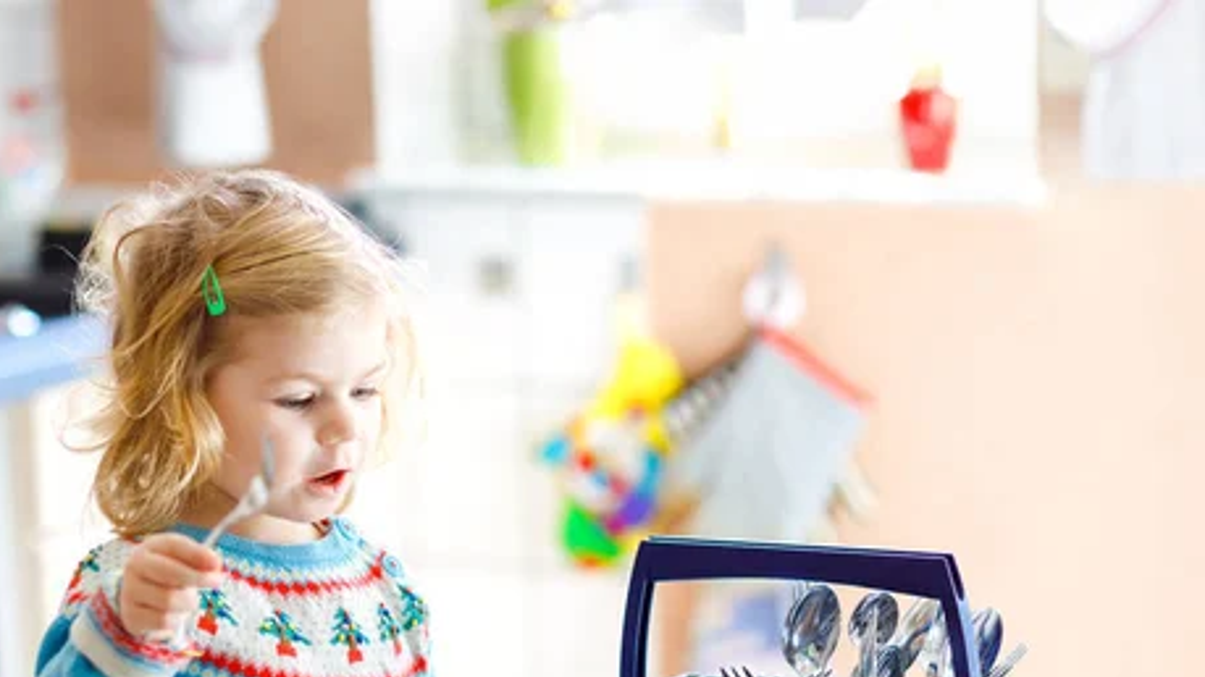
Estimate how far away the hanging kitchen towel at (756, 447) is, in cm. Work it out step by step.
Opposite edges: (821, 361), (692, 534)
True span: about 28.8 cm
Span in pixels = sqrt((821 - 692)^2 + (534 - 361)^2) = 216 px
Focal length: about 2330 px
Depth = focal length * true span / span in pixels = 2330 * 28.8 / 216 = 310.7 cm
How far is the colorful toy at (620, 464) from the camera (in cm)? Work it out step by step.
Opposite edges: (683, 373), (558, 540)
True span: about 28.8 cm
Span in pixels = sqrt((683 - 558)^2 + (540 - 373)^2) = 209 px
Depth = focal length * true span / span in pixels = 2330 * 28.8 / 209 = 321.1 cm
